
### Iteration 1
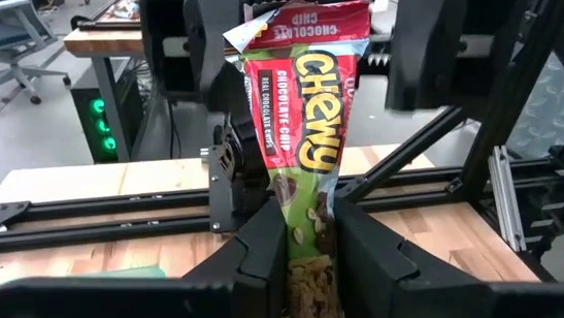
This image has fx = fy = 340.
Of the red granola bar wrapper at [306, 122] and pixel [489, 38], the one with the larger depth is pixel [489, 38].
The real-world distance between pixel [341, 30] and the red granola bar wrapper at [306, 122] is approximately 28 mm.

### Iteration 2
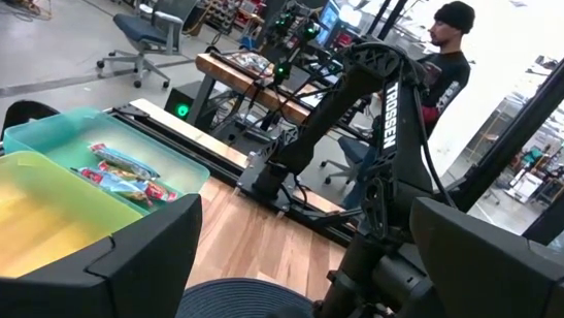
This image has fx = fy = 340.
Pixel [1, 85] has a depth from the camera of 2145 mm.
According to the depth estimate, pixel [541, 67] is 4244 mm from the camera.
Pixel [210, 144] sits 878 mm from the camera.
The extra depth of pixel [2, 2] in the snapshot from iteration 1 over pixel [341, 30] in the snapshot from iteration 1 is 2285 mm.

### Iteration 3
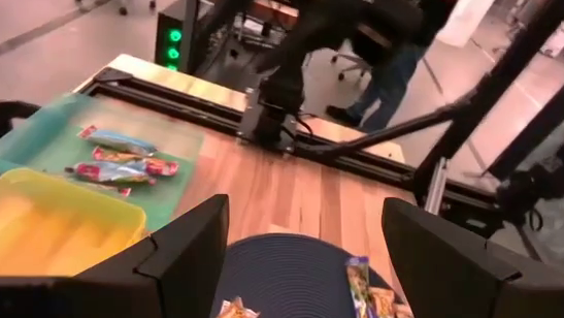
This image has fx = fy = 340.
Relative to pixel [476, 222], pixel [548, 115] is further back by 1826 mm.
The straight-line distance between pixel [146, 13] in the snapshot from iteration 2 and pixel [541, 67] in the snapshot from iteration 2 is 4814 mm.

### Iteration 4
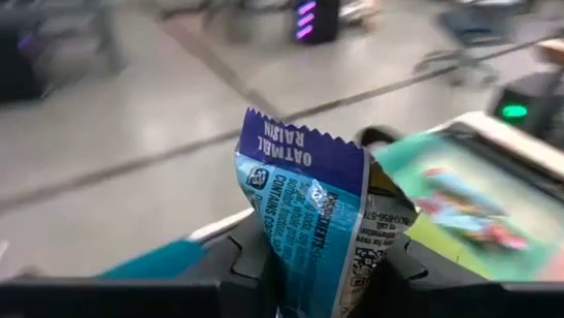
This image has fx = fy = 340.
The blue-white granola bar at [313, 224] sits 67 mm from the camera.
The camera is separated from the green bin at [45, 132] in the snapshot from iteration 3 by 555 mm.
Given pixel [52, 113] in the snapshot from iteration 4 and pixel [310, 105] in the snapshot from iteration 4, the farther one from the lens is pixel [310, 105] in the snapshot from iteration 4.
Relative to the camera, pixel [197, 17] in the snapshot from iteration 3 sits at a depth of 1914 mm.
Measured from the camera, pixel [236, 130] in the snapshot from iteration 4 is 2414 mm away.
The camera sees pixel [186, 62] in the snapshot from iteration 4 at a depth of 3287 mm.
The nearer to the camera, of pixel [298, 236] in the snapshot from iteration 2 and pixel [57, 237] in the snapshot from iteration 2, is pixel [57, 237] in the snapshot from iteration 2.
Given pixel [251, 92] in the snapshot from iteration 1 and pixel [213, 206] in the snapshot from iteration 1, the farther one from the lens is pixel [213, 206] in the snapshot from iteration 1.
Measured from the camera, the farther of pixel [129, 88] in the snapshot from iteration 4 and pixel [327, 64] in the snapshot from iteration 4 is pixel [327, 64] in the snapshot from iteration 4.
